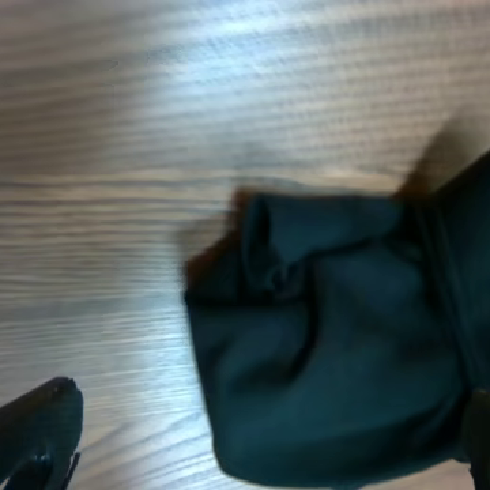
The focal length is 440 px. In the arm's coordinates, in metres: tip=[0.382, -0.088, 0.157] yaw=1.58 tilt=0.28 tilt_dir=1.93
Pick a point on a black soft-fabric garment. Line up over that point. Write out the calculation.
Black soft-fabric garment: pixel (379, 304)
Going straight down, the gripper lands at: (196, 204)
Gap right in the image ≈ 0.093 m
Gap up in the image ≈ -0.051 m
Image right, in the arm's axes = (cos(yaw), sin(yaw)) = (cos(1.58), sin(1.58)) = (-0.009, 1.000)
Image up, in the arm's axes = (-sin(yaw), cos(yaw)) = (-1.000, -0.009)
Move = gap right · image right + gap up · image up = 0.093 · (-0.009, 1.000) + (-0.051) · (-1.000, -0.009) = (0.050, 0.093) m
New position = tip + move = (0.382, -0.088) + (0.050, 0.093) = (0.432, 0.005) m
Distance to move = √(0.050² + 0.093²) = 0.106 m
Lined up before the move (within 0.02 m)? 0.106 ≥ 0.02, so no
